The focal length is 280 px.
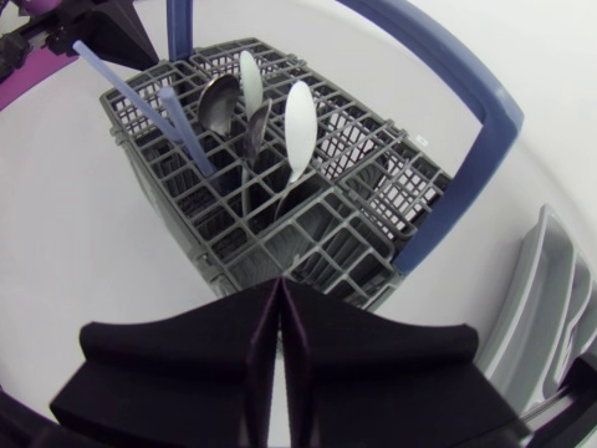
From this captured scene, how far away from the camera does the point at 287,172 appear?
14.2cm

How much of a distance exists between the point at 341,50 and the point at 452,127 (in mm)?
256

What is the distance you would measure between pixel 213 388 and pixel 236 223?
78 mm

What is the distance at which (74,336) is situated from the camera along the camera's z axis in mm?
176

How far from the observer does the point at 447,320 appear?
0.246 metres

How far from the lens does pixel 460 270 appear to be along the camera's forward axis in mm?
275

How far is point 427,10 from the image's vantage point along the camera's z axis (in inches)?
16.68

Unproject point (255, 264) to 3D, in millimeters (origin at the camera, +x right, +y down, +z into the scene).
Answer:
(-17, 16, 112)

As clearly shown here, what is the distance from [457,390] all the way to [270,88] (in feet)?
0.623

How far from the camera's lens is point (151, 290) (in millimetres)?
214

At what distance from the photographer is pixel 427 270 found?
269 mm

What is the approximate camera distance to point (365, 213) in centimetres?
13.9

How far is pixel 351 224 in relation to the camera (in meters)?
0.137

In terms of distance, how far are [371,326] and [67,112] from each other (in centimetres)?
46.7

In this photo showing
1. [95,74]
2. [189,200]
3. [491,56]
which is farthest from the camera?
[491,56]

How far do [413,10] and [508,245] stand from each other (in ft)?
1.191

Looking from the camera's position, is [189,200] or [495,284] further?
[495,284]

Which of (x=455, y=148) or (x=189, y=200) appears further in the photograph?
(x=455, y=148)

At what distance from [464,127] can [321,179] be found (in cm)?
42.1

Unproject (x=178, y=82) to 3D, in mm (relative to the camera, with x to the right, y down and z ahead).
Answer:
(-84, -99, 168)

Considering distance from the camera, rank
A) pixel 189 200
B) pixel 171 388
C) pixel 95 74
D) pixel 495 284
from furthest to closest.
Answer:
pixel 95 74 → pixel 495 284 → pixel 189 200 → pixel 171 388

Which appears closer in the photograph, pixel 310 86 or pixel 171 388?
pixel 171 388

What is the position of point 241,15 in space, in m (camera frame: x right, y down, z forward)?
(-0.123, -0.471, 0.505)
